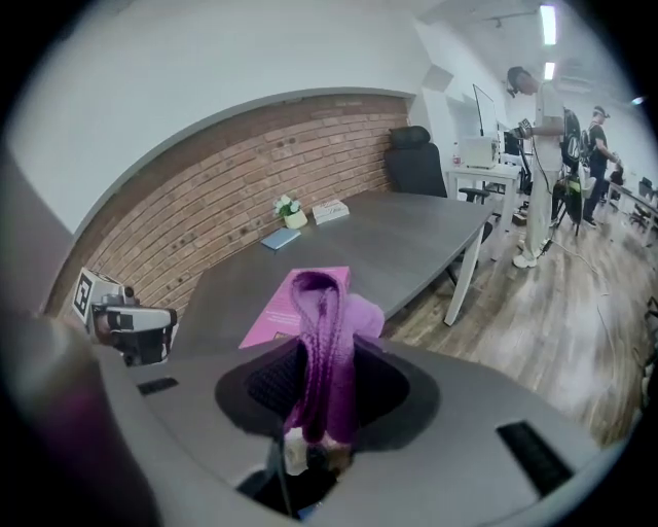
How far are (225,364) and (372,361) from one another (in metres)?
0.071

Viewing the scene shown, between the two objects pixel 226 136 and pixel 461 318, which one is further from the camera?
pixel 461 318

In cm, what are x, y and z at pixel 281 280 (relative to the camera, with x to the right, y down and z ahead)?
(-13.8, 6.0, 45.0)

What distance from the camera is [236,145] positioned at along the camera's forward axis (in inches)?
24.87

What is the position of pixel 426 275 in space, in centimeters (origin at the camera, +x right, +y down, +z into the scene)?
(20.8, 3.1, 29.3)

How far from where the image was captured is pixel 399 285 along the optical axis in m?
0.297

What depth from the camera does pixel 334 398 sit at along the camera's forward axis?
0.075 metres

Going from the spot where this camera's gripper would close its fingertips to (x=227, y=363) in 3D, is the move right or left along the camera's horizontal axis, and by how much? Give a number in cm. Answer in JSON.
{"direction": "left", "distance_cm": 3.7}

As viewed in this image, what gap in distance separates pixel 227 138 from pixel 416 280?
3.337ft

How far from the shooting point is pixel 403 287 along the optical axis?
289 mm

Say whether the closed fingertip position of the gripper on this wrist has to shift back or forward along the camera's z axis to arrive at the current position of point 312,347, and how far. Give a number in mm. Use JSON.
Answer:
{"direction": "back", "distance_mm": 19}

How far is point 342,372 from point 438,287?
1.308 metres

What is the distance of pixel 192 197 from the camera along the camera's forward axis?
24.77 inches

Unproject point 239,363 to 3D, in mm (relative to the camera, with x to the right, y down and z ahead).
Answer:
(-40, 46, 56)

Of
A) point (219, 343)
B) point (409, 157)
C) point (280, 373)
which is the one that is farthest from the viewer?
point (409, 157)

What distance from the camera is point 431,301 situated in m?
0.991

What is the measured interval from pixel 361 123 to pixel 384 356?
1281mm

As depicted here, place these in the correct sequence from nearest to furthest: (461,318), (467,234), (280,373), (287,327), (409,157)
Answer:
(280,373)
(287,327)
(467,234)
(461,318)
(409,157)

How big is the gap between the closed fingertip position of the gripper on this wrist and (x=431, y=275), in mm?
290

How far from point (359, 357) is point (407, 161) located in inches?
50.92

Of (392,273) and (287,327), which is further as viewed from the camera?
(392,273)

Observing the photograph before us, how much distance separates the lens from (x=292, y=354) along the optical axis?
0.264 feet

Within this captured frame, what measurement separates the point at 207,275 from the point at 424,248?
970 mm

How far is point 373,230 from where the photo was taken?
20.74 inches

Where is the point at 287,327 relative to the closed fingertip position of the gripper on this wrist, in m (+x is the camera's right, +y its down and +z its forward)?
(-0.064, 0.067, 0.152)

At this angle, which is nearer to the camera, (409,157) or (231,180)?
(231,180)

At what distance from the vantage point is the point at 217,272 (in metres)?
0.690
